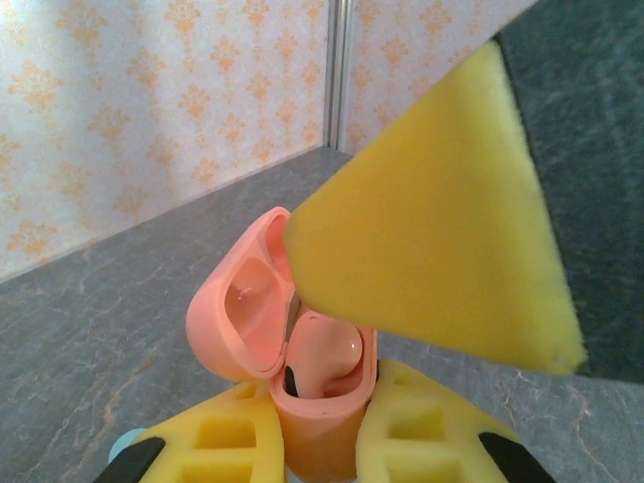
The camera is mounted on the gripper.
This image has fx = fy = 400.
From where the picture was taken, the spot at pixel x=308, y=62 is about 80.0 cm away.
In the real scene, the spot at pixel x=61, y=219 and the spot at pixel x=532, y=281 are separated by 64.0 cm, point to point.
Seen from the camera, of the spot at pixel x=532, y=281 and the spot at pixel x=22, y=363 the further one is the spot at pixel x=22, y=363.
As the crow flies, the spot at pixel x=382, y=23 to the spot at pixel x=212, y=327 is 82.4 cm.
